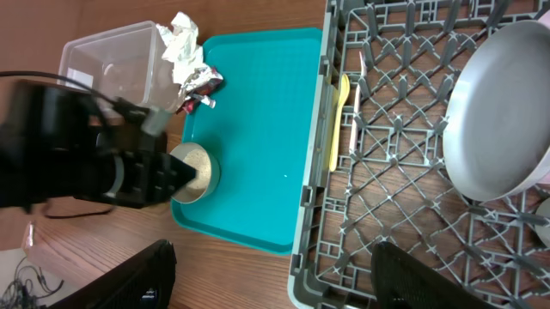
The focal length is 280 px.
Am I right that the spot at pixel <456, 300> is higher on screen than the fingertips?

no

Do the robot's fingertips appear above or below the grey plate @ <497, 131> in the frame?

below

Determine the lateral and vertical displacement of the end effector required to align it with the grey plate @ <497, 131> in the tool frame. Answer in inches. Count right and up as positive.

+9.7, -1.3

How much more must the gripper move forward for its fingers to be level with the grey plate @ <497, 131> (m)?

0.218

